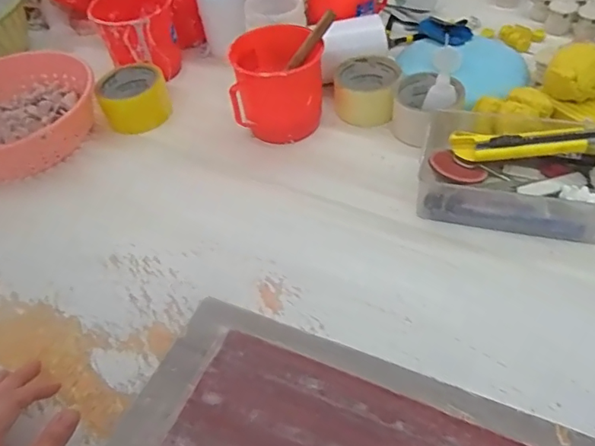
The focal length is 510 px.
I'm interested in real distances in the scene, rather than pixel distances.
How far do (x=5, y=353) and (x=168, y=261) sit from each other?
0.584 ft

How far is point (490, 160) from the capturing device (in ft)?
1.915

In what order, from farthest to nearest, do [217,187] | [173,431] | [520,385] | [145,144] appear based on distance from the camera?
1. [145,144]
2. [217,187]
3. [520,385]
4. [173,431]

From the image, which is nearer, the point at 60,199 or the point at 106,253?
the point at 106,253

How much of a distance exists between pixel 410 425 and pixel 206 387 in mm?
165

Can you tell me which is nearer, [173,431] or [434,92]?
[173,431]

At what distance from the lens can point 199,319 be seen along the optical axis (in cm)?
50.0

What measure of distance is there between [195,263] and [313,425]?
233mm

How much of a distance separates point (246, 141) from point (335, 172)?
13.7cm

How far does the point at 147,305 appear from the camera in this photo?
524 mm

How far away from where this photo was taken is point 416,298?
20.15 inches

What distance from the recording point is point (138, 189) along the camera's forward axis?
0.630m

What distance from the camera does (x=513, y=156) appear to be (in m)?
0.575

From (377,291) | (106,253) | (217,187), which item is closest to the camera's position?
(377,291)

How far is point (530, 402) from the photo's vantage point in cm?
42.8

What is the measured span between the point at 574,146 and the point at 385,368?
0.324 meters

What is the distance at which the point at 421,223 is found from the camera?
563 mm

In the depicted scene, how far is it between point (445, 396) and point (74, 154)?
0.567m

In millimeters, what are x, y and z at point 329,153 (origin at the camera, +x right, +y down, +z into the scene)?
(41, -89, 652)

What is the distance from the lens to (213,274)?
1.780 ft

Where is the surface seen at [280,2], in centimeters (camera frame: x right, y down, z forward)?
(-2.4, -30.6, 70.9)

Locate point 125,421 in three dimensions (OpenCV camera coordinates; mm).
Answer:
(-148, 171, 438)

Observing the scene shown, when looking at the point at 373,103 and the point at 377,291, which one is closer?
the point at 377,291
